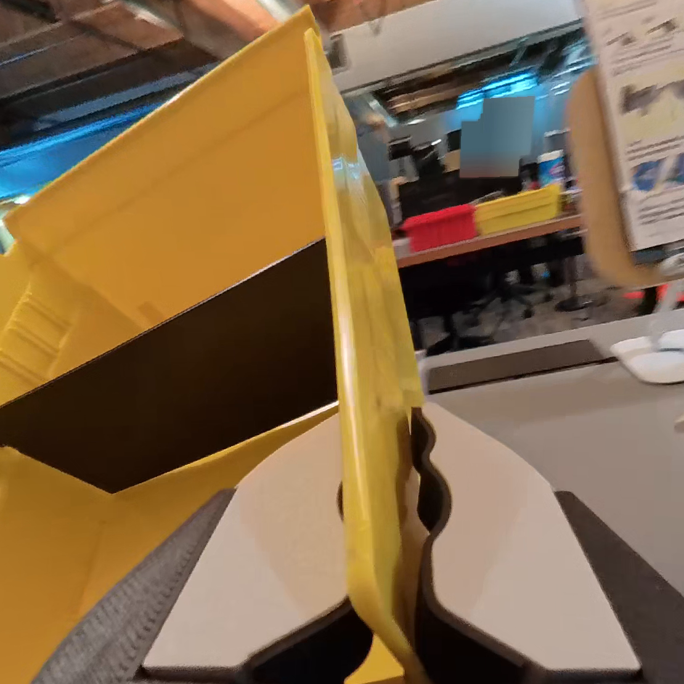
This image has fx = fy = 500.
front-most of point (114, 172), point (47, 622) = Point (47, 622)
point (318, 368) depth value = 22.3 cm
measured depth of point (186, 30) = 483.7 cm
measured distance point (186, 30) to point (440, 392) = 501.2 cm
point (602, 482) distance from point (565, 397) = 19.4 cm
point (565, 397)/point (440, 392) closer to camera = Point (565, 397)
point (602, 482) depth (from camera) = 39.3 cm
